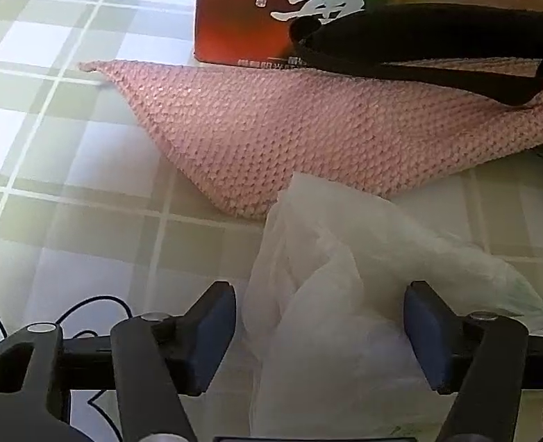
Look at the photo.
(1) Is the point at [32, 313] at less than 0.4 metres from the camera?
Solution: Yes.
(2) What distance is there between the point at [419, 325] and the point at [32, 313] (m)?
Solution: 0.126
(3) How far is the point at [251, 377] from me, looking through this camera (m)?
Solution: 0.162
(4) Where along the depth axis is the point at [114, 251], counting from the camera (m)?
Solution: 0.181
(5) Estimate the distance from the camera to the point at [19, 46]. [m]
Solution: 0.230
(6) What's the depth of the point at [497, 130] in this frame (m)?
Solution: 0.195
